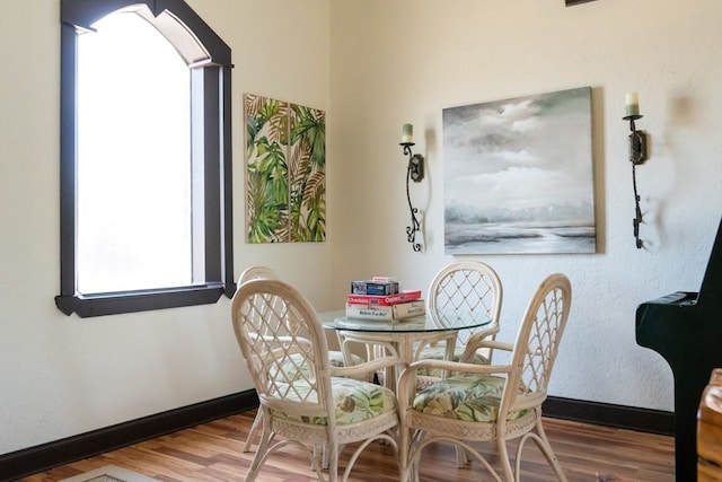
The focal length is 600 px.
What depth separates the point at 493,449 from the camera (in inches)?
118

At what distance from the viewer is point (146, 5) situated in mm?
3225

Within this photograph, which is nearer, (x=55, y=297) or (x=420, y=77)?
(x=55, y=297)

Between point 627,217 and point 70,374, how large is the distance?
2.99 metres

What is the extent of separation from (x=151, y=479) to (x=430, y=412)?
1.32 m

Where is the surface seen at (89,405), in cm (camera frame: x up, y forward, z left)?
(-82, 296, 135)

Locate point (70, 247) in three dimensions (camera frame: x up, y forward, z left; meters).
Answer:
(-0.03, 2.88, 1.40)

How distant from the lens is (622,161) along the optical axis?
329 centimetres

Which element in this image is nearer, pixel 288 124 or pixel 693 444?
pixel 693 444

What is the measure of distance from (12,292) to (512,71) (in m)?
2.95

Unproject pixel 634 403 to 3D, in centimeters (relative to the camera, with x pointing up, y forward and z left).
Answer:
(-89, 325, -149)

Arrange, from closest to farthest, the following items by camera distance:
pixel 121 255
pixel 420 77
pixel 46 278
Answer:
pixel 46 278 < pixel 121 255 < pixel 420 77

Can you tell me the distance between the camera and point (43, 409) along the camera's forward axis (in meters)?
2.77

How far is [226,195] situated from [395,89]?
4.63ft

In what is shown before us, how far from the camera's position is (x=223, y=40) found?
12.1 ft

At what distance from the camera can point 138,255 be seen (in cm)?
339

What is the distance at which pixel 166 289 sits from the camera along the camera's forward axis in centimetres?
340

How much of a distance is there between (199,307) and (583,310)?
223cm

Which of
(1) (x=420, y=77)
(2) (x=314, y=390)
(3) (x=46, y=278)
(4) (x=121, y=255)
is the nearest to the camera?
(2) (x=314, y=390)

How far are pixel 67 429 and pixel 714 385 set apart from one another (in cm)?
283

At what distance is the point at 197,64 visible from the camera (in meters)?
3.64

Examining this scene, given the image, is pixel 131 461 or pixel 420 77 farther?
pixel 420 77

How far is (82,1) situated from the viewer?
9.64ft
